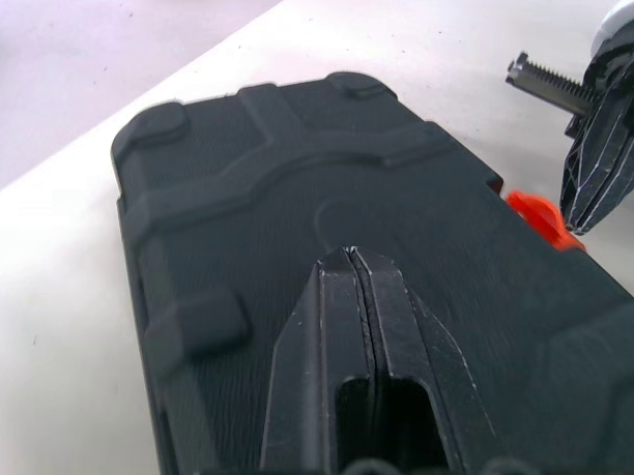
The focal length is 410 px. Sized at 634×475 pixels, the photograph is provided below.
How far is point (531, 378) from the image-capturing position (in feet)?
0.35

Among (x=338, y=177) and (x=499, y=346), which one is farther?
(x=338, y=177)

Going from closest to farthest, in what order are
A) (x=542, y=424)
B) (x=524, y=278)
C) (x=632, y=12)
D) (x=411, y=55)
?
1. (x=542, y=424)
2. (x=524, y=278)
3. (x=632, y=12)
4. (x=411, y=55)

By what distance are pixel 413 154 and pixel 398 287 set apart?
0.366 ft

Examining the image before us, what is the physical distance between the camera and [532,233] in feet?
0.44

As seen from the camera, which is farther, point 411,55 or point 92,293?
point 411,55

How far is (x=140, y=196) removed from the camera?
0.491ft

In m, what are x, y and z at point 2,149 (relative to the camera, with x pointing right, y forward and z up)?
(-0.192, 0.248, 0.054)

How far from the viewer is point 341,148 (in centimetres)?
17.0

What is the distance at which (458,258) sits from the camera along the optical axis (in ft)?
0.41

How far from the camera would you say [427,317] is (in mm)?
67

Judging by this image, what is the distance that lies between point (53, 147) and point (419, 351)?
0.884ft

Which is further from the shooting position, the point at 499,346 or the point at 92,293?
the point at 92,293

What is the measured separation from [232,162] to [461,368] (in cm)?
12.5

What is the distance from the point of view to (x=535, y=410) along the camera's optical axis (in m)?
0.10

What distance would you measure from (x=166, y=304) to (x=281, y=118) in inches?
4.06

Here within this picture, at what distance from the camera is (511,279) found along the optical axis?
0.12m

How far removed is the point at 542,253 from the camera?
0.424 feet

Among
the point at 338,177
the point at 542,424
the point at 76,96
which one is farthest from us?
the point at 76,96

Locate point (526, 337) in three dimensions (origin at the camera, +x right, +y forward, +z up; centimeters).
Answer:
(5.6, 10.9, -2.7)

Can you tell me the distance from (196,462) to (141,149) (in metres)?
0.12

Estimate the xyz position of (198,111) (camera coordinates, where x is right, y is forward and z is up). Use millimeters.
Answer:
(-55, 190, 59)

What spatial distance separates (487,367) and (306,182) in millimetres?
87
